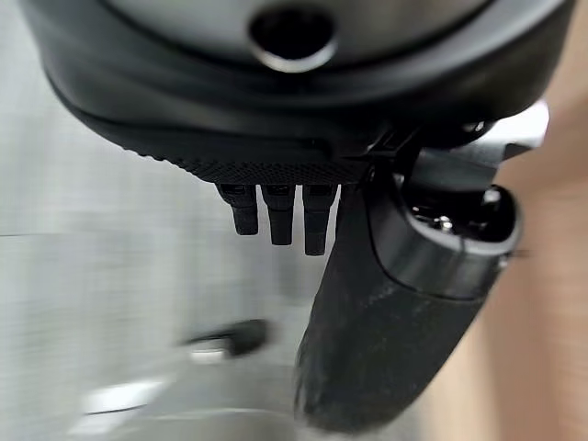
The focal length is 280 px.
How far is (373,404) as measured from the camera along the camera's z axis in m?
0.078

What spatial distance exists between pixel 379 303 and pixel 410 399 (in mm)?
35

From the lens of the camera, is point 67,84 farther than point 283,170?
No

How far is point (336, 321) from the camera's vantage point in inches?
2.79

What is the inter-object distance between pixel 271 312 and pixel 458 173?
0.568 m

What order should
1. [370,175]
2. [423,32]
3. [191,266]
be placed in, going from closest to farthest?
1. [423,32]
2. [370,175]
3. [191,266]

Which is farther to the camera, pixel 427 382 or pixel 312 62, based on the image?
pixel 427 382

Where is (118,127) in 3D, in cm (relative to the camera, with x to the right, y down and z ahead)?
(-3.7, -2.0, 5.4)

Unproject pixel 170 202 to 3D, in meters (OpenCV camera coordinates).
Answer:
(-0.298, -0.062, 0.606)

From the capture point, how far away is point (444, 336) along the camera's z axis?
0.202 ft

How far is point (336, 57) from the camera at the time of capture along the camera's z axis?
1.67 inches

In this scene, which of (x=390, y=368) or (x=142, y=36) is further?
(x=390, y=368)

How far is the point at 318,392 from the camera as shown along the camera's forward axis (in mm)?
83

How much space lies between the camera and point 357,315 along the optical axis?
0.065 meters

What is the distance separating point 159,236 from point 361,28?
635 millimetres

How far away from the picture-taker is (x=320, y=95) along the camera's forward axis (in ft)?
0.150

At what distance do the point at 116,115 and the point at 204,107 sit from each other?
18 mm

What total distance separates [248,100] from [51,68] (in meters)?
0.034

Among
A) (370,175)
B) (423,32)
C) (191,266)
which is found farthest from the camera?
(191,266)

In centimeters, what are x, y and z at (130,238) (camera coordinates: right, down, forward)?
(-36.7, 1.5, 57.8)

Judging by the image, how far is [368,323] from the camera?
64 mm

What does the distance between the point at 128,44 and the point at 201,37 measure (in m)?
0.011

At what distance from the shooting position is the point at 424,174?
0.177 feet
